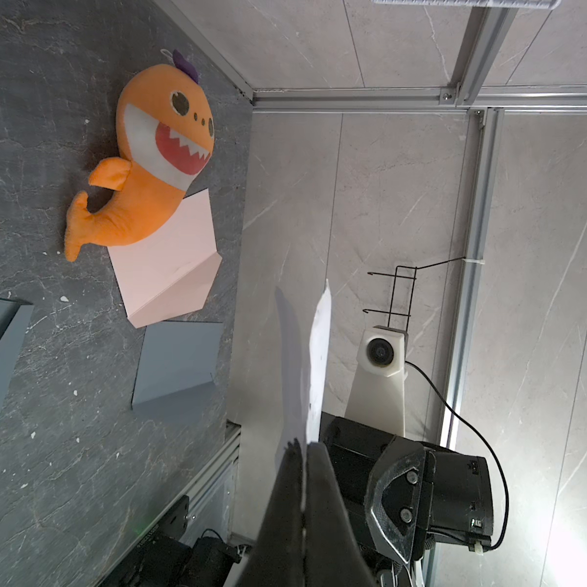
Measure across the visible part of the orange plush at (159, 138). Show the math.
Physical size ≈ 21.3 cm
Opposite edges: (110, 245), (192, 67)
Size in the image = √((192 - 110)² + (245 - 67)²) = 196 px
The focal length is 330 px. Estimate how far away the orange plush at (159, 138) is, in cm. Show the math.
Depth = focal length · physical size / size in the image = 330 · 21.3 / 196 = 35.9 cm
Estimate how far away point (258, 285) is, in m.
0.805
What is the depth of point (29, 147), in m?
0.297
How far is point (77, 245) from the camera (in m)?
0.336
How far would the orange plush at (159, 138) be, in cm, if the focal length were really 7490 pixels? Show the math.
Depth = focal length · physical size / size in the image = 7490 · 21.3 / 196 = 814.0 cm
